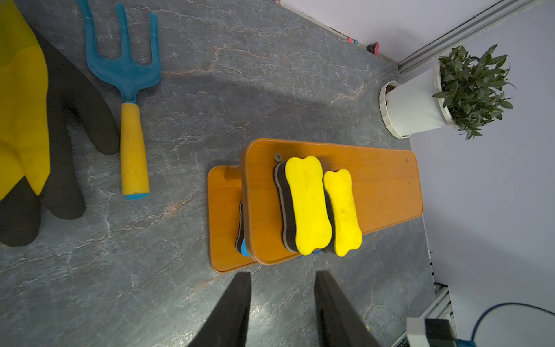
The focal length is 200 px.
Prompt: Determine the lateral and vertical displacement of the end effector required to align it with the blue garden fork @ (129, 74) in the gripper's own frame.
Response: 17.7 cm left, 8.0 cm up

Prompt: Give me the range from the camera to the blue garden fork @ (129, 74).
Response: about 22.9 cm

